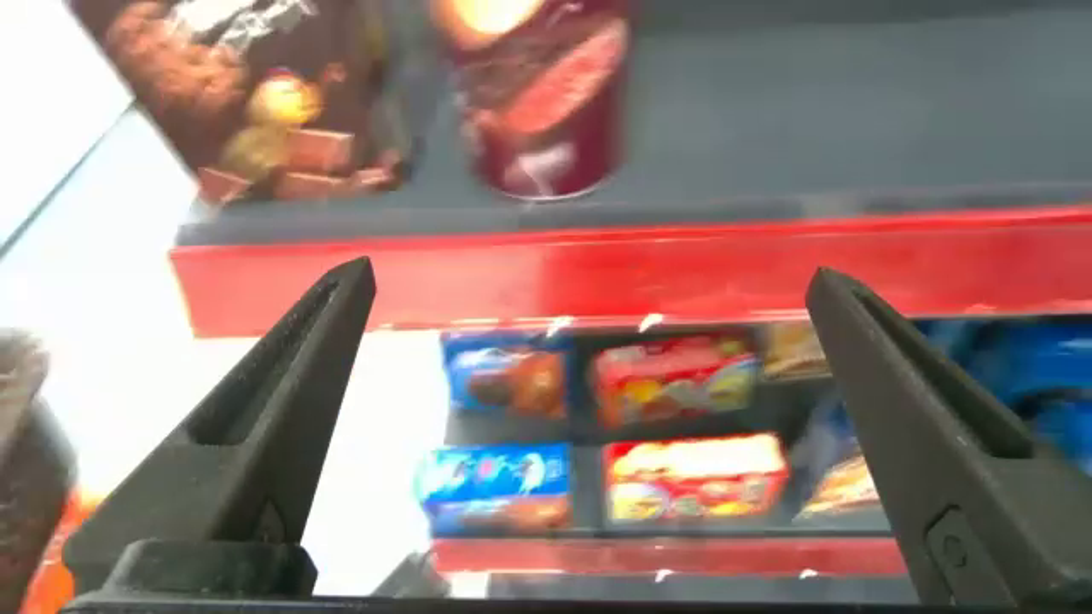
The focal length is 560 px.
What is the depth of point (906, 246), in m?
0.20
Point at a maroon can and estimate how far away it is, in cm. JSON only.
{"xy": [540, 50], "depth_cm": 17.0}
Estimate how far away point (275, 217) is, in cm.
22.1
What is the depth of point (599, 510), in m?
0.53
